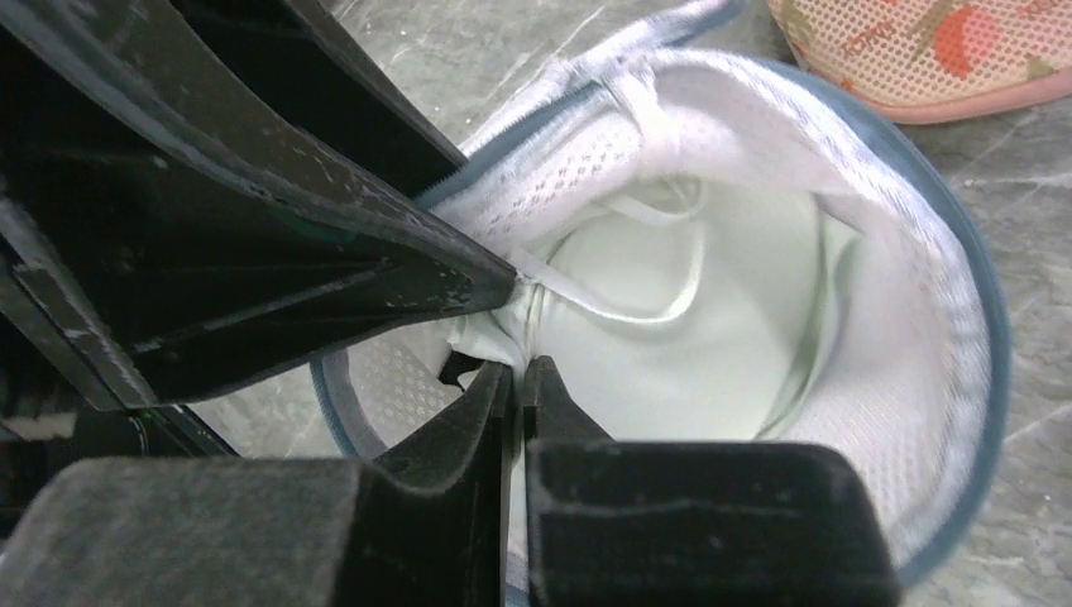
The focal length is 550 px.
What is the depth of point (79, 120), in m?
0.065
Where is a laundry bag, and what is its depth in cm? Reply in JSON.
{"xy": [757, 297], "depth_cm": 16.6}
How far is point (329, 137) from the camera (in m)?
0.118
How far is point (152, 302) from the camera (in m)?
0.094
